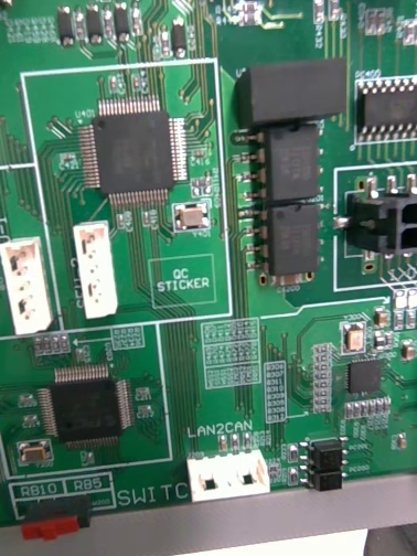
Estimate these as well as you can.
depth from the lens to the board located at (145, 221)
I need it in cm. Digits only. 6.0
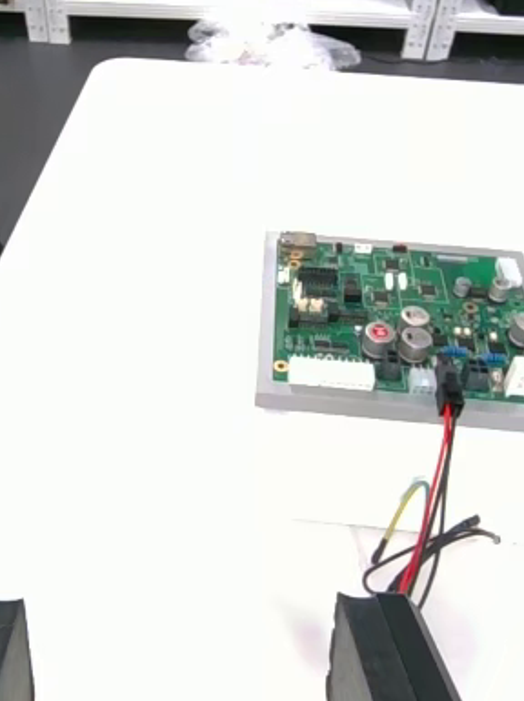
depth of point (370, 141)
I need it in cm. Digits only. 93.4
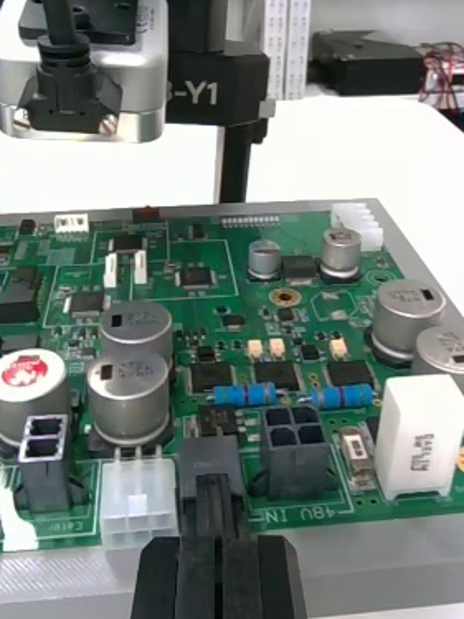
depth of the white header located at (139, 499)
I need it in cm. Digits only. 12.8
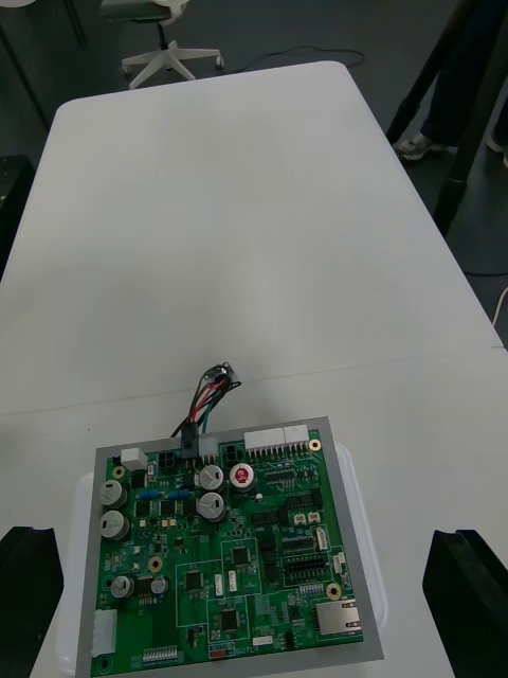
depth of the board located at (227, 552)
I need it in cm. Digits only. 29.2
